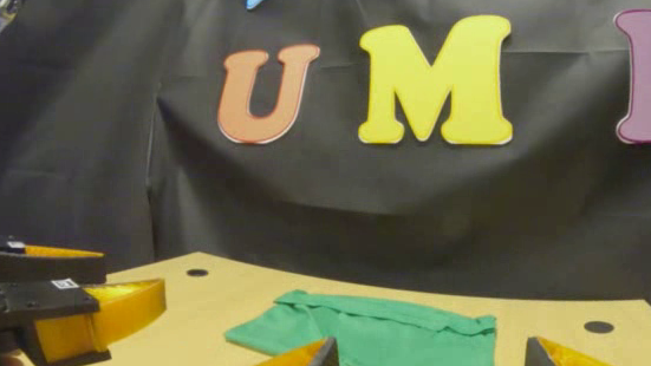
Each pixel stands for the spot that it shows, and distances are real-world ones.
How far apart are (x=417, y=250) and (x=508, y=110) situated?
0.39 meters

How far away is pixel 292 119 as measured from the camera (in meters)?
0.94

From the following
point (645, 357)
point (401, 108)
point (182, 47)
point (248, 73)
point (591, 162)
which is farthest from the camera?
point (182, 47)

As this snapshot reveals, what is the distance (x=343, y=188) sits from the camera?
860mm

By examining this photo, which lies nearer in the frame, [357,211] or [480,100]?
[480,100]

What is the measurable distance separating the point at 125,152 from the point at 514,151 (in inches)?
41.68

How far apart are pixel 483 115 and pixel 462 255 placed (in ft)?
1.10

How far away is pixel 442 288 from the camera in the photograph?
76.7 centimetres

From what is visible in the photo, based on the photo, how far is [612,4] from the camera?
526mm

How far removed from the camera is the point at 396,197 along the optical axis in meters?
0.80

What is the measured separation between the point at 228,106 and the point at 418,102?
0.55 metres

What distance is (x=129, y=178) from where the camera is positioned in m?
1.05

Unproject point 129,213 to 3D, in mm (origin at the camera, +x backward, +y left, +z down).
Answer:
(-1041, 611, 100)

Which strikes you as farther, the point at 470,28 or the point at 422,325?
the point at 470,28

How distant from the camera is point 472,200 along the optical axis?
713 millimetres

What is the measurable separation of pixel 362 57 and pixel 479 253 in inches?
22.77

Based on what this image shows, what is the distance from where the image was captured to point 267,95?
3.248 feet

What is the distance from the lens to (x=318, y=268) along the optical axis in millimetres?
917

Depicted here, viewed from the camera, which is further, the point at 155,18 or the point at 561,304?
the point at 155,18

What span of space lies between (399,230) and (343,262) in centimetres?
17.5

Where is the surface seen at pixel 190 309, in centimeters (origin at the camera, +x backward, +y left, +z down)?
(-66.4, 27.6, 26.8)

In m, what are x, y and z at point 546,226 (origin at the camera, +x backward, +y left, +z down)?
(-0.640, -0.423, 0.099)

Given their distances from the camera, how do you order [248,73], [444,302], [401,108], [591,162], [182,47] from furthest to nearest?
[182,47] → [248,73] → [401,108] → [444,302] → [591,162]
